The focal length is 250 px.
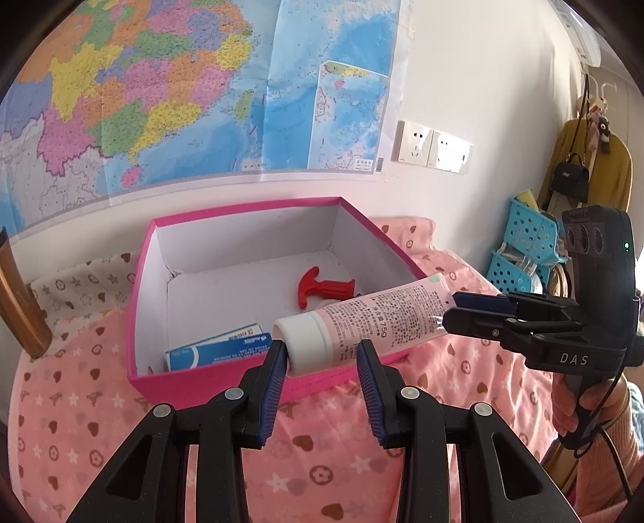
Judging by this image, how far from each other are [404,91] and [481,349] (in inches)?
18.10

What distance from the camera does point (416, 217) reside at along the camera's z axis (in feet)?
1.75

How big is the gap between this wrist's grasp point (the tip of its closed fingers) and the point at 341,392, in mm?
150

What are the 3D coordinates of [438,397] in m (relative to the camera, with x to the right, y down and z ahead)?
(0.139, 0.137, 0.251)

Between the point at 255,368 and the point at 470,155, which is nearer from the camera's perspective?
the point at 255,368

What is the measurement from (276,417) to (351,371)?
0.09m

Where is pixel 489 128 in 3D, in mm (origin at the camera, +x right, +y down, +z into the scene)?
(442, -411, 450)

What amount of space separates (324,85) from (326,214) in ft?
0.70

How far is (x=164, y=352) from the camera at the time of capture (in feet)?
0.77

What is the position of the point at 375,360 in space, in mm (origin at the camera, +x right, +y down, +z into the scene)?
(22, 33, 100)

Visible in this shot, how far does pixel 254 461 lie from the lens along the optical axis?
180 mm

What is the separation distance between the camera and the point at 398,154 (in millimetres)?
413

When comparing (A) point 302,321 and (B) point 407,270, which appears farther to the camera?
(B) point 407,270

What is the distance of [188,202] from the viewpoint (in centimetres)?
32.0

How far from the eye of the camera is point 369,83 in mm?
306

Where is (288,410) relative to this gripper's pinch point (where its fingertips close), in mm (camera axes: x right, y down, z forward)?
(-35, 96, 98)

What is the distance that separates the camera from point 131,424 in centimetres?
17.0

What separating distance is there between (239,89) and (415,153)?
0.35 metres

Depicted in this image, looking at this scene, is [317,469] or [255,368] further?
[317,469]

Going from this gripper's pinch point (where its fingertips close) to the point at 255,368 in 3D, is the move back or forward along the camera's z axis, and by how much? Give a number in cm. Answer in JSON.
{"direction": "back", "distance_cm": 3.2}

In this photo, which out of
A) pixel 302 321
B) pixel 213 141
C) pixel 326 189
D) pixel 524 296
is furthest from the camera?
pixel 326 189

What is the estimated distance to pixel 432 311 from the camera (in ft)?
0.51

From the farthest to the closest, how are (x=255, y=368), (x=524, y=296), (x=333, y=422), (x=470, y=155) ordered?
(x=470, y=155)
(x=333, y=422)
(x=524, y=296)
(x=255, y=368)

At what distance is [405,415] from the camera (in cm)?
7.1

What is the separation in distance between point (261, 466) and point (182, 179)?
36.9 cm

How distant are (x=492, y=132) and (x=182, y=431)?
0.79 meters

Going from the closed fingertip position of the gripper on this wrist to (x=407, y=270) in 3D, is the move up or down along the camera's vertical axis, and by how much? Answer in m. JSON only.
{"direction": "up", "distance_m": 0.049}
